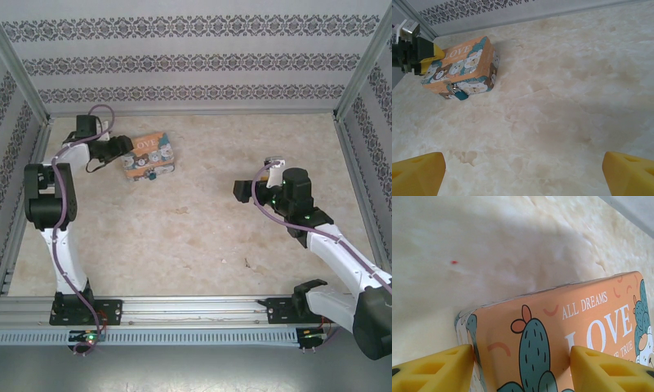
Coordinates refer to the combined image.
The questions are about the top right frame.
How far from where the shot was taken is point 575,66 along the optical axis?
1.090 feet

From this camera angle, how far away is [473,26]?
2.170 feet

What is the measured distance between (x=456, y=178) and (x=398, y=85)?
0.526m

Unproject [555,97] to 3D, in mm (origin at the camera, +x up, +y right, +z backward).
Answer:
(5, 62, -310)

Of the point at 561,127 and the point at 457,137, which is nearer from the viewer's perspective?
the point at 561,127

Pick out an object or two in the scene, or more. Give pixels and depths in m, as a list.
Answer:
- tiny blue padlock [461,95]: 0.400 m

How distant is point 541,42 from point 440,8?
49.9cm

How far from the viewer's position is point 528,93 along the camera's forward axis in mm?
343

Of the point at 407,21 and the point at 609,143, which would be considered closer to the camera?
the point at 609,143

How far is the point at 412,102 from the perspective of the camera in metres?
0.510

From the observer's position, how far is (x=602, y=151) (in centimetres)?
22.9

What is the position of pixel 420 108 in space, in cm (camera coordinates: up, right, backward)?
(-2.7, -30.5, -47.2)

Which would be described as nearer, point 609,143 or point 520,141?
point 609,143

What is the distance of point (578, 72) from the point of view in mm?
322

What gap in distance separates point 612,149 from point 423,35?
2.935 feet

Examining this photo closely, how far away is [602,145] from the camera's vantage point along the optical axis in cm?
23.3

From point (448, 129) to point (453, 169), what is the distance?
0.103 m

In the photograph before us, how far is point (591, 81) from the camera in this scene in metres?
0.298
